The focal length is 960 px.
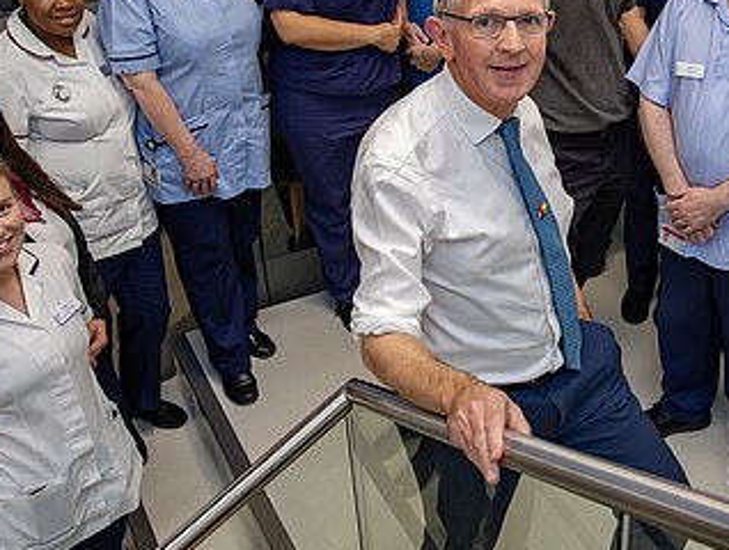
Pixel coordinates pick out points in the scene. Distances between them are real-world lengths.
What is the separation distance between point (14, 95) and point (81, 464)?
1.16m

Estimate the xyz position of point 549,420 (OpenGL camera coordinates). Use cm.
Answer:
(41, -32, -209)

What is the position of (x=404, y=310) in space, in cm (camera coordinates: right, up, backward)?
(8, -7, -183)

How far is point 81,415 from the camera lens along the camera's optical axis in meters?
2.36

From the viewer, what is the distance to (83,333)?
2369 millimetres

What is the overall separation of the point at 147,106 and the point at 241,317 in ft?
2.83

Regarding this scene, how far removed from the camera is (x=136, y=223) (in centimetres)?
318

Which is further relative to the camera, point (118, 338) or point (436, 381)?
point (118, 338)

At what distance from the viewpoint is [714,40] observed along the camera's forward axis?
98.8 inches

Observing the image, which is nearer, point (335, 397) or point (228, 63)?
point (335, 397)

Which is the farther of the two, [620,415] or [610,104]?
[610,104]

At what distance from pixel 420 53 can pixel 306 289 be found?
1.26m

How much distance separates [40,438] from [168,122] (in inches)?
47.3

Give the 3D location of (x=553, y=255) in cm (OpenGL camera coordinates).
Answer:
(41, 4, -203)

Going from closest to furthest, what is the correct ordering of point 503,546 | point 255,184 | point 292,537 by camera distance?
point 503,546
point 292,537
point 255,184

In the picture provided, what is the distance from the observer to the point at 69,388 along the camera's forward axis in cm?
232

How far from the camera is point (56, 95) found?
2949mm

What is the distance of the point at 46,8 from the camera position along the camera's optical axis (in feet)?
9.56

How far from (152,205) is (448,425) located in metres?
1.89

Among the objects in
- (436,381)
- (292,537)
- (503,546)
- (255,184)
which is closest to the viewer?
(436,381)

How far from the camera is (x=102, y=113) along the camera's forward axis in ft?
9.86

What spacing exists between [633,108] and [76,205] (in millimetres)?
1804

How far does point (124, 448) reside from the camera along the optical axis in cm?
257
